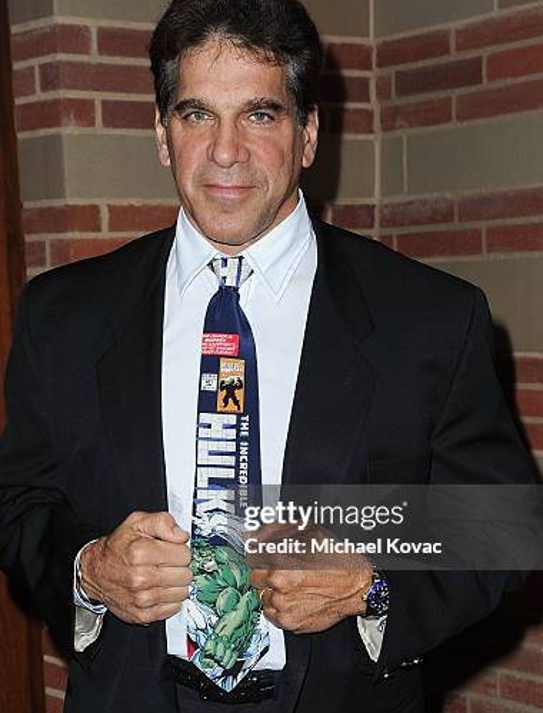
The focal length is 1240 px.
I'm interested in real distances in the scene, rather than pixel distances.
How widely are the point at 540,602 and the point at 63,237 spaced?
1596 mm

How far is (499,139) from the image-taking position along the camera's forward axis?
333 cm

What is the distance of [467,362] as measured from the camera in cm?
221

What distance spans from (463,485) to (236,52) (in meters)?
0.85

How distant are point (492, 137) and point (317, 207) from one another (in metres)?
0.57

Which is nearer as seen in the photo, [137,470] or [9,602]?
[137,470]

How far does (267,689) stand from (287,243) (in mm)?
791

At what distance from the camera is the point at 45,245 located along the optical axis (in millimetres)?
3217

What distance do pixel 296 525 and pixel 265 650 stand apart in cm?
27

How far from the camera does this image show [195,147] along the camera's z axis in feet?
7.12

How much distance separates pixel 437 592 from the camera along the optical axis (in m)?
2.11

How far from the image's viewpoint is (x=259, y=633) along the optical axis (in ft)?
6.90

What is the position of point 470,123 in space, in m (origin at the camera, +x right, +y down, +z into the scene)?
(0.55, -0.64, 3.41)

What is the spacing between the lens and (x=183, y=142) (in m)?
2.18

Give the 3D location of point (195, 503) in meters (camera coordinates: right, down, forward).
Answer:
(-0.13, 0.25, 2.12)

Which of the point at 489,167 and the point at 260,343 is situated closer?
the point at 260,343

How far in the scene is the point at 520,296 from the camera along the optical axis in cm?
332

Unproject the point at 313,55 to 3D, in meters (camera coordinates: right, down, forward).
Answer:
(0.08, -0.54, 2.24)

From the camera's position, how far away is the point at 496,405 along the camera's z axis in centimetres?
222

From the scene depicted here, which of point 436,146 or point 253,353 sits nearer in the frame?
point 253,353

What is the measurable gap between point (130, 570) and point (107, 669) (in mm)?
314
